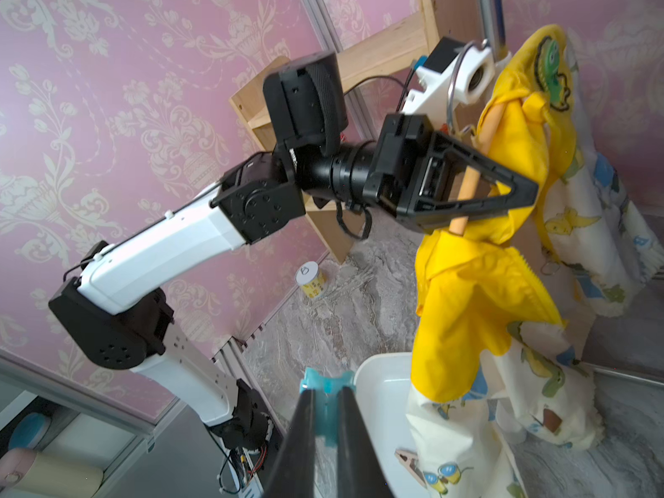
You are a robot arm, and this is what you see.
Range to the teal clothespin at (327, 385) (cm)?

9.3 centimetres

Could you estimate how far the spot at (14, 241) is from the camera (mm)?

517 millimetres

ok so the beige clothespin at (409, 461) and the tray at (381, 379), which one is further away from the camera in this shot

the tray

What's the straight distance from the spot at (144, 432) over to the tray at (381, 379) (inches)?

26.4 inches

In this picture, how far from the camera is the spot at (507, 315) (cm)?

23.9 centimetres

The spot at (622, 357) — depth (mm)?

413 millimetres

